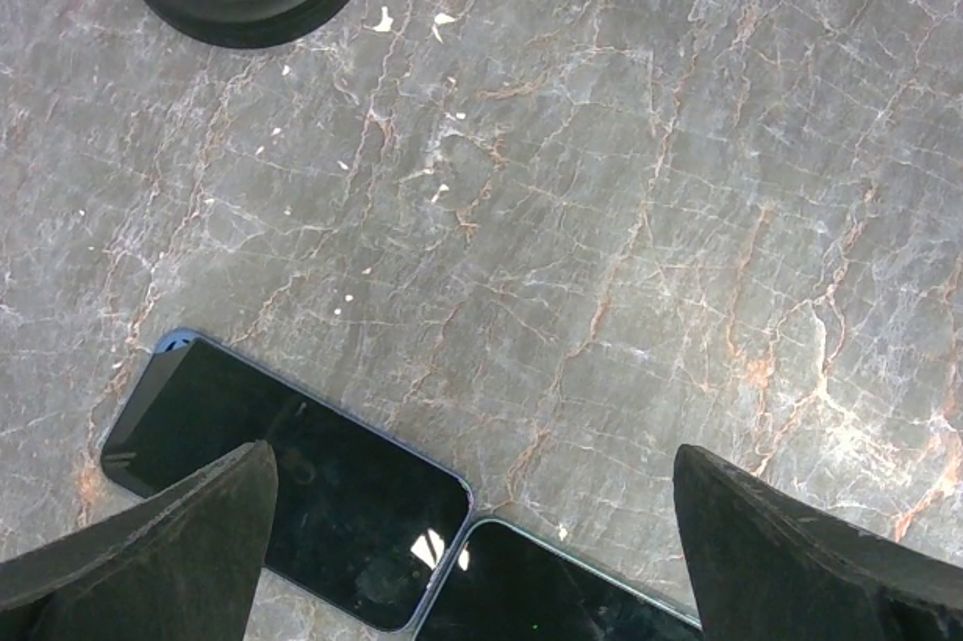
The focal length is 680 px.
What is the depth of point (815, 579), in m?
0.086
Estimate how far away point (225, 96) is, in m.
0.286
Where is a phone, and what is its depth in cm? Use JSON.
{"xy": [371, 516], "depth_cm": 27.7}
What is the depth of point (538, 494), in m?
0.282
